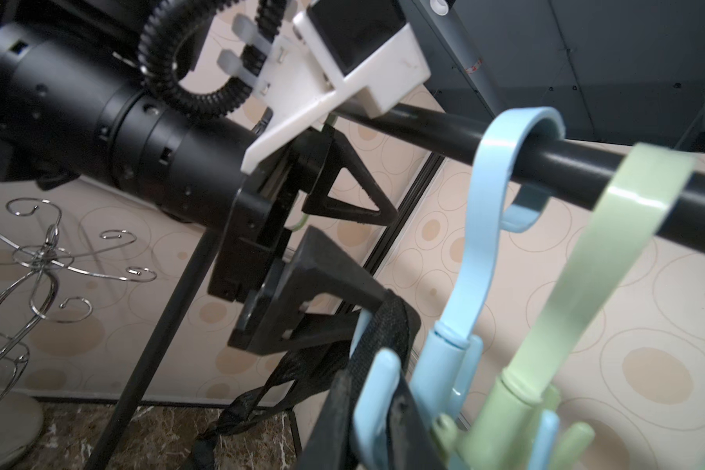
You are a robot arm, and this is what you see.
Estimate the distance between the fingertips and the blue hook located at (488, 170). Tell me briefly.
About 8 cm straight-line.
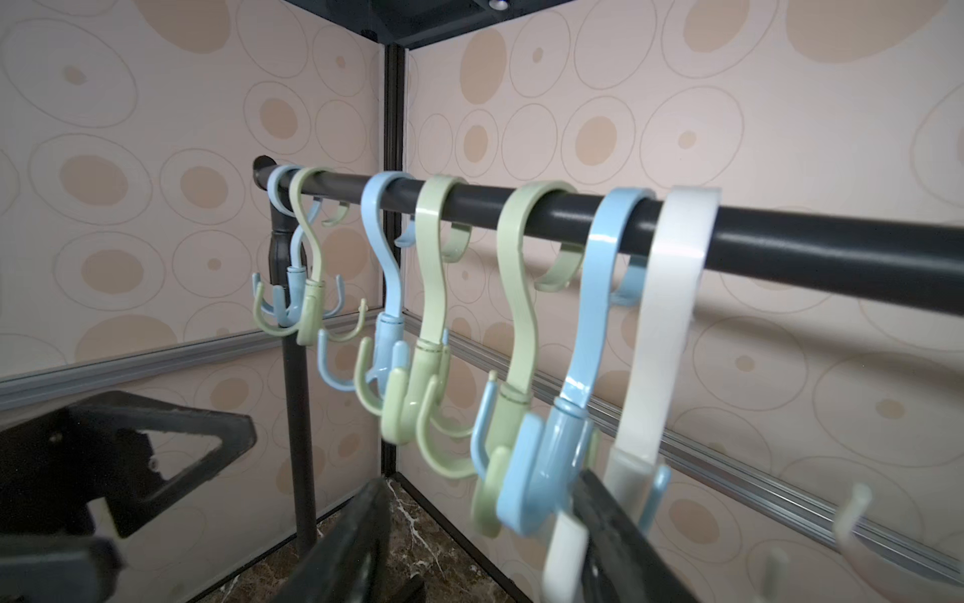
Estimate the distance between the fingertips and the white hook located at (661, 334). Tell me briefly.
About 6 cm straight-line.
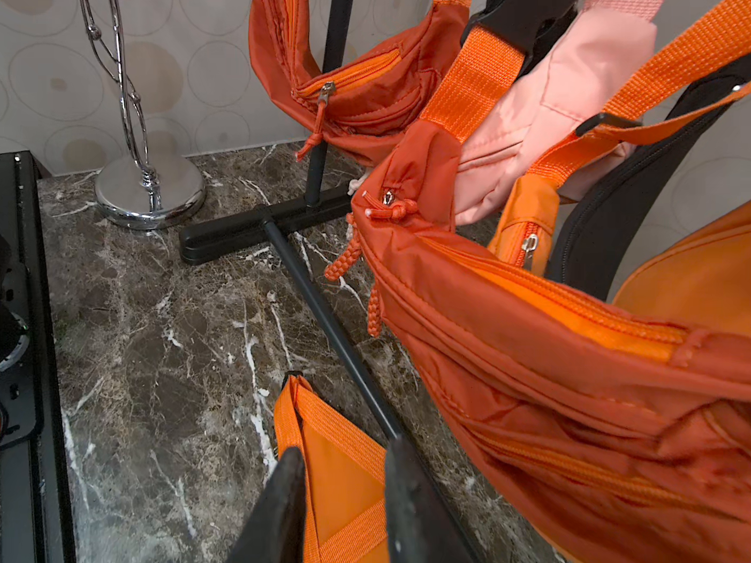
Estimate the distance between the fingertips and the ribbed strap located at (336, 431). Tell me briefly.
About 29 cm straight-line.
